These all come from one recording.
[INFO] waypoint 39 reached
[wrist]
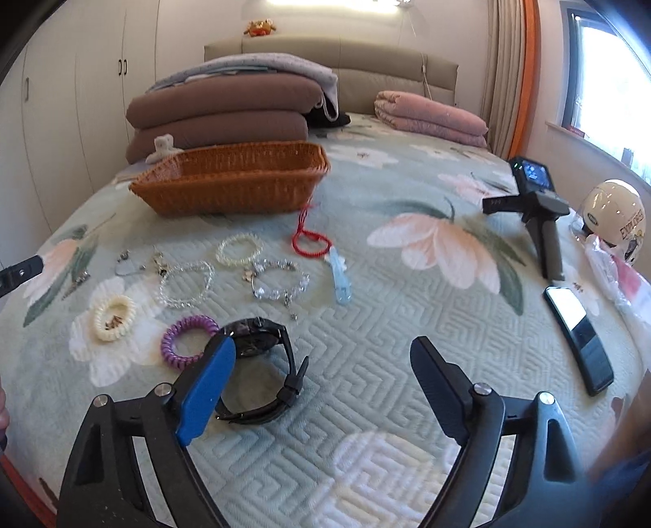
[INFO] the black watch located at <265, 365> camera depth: 165 millimetres.
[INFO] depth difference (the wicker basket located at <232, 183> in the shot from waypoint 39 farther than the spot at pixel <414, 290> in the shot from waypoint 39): 41 millimetres.
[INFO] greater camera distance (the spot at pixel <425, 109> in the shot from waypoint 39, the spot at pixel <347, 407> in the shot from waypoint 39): The spot at pixel <425, 109> in the shot from waypoint 39.
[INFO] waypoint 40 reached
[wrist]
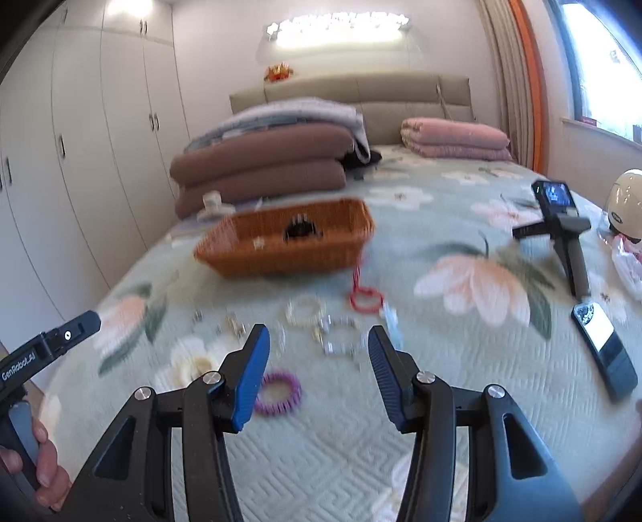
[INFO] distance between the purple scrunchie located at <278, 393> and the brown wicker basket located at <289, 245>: 193 millimetres.
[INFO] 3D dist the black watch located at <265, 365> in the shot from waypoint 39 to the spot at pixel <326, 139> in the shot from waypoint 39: 750 millimetres.
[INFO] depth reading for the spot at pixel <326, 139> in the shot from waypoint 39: 731 millimetres.
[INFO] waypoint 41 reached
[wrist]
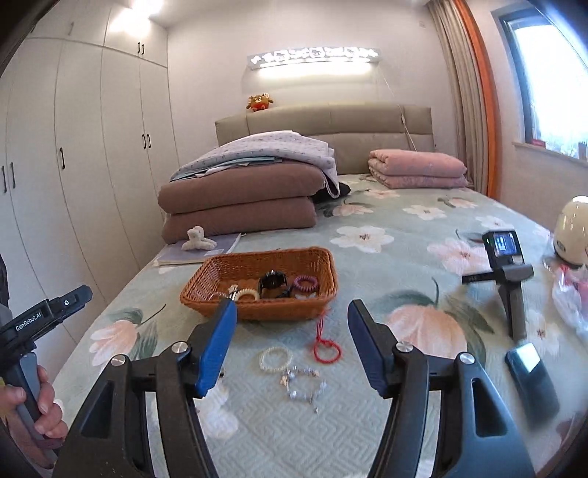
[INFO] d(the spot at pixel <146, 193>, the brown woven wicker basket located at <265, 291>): 1582 millimetres.
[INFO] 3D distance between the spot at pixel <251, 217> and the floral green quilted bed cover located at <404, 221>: 556 millimetres.
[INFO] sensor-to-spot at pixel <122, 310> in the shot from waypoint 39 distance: 183 millimetres.
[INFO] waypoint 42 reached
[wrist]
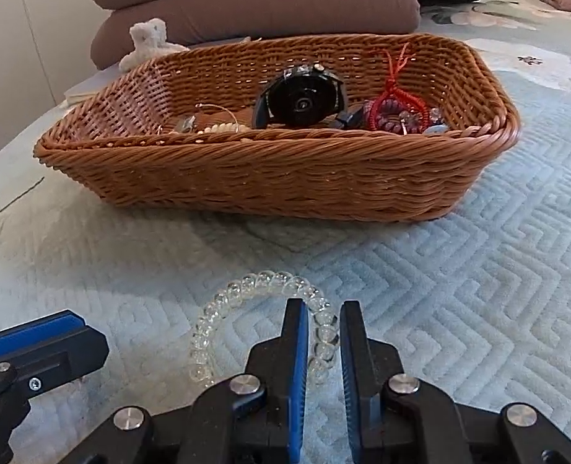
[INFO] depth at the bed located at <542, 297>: 143 millimetres.
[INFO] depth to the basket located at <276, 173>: 175 millimetres.
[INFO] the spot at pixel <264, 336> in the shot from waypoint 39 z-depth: 150 millimetres.
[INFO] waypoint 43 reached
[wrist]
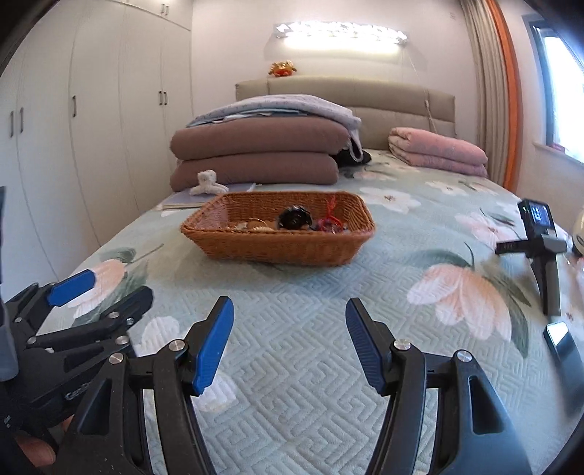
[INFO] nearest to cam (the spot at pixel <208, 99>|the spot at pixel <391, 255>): The spot at pixel <391, 255>.
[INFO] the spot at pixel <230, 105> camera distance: 760 millimetres.
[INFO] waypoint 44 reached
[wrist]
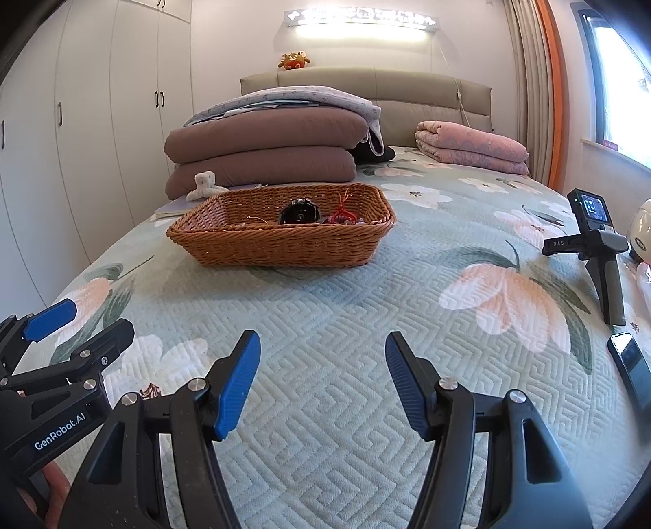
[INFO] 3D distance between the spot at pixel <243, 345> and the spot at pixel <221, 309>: 162 millimetres.
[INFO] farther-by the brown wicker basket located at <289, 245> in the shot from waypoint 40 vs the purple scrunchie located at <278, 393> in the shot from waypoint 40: 115 millimetres.
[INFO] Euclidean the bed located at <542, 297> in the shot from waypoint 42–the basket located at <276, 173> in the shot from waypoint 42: 137 millimetres.
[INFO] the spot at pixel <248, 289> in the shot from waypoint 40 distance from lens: 370 millimetres.
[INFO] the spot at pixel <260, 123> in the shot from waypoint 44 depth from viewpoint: 606 millimetres.
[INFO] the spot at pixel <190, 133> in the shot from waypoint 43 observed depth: 670 millimetres.
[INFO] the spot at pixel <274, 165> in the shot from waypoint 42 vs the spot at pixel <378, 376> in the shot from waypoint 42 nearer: The spot at pixel <378, 376> in the shot from waypoint 42.
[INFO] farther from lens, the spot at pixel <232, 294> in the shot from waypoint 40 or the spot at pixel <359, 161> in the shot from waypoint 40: The spot at pixel <359, 161> in the shot from waypoint 40.
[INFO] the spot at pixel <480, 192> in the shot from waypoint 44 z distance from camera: 614 millimetres.
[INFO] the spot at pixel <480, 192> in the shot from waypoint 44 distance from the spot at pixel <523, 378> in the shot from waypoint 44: 639 millimetres.
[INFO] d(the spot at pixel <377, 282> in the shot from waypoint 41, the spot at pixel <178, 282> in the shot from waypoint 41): 500 millimetres.
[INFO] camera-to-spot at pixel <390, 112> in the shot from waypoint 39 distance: 1144 millimetres.
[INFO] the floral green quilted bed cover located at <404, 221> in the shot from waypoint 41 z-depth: 755 millimetres.
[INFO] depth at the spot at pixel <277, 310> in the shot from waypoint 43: 254 millimetres.
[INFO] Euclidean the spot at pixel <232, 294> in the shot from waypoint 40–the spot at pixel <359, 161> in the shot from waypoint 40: 742 millimetres.
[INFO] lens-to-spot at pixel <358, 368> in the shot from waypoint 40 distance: 230 millimetres.
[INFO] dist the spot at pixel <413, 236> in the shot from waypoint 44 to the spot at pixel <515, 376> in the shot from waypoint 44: 259 millimetres.
